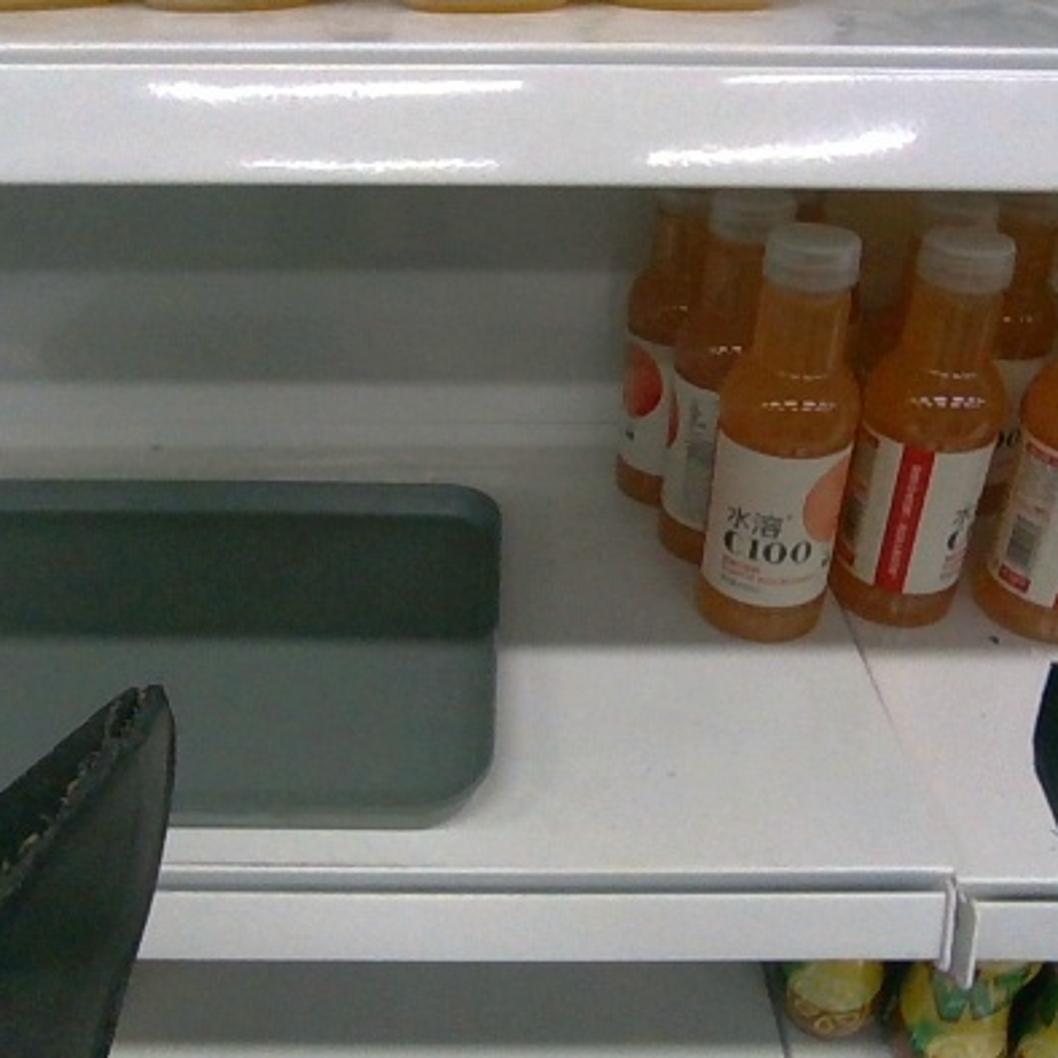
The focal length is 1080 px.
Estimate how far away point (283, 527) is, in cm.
60.8
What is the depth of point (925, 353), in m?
0.483
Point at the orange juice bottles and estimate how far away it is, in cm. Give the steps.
Pixel: (780, 455)
Endpoints: (757, 641), (815, 223)
Size in pixels = sqrt((815 - 757)^2 + (641 - 223)^2) = 422 px
Physical size ≈ 19.8 cm
Depth = focal length * physical size / size in pixels = 1080 * 19.8 / 422 = 50.7 cm
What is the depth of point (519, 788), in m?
0.435
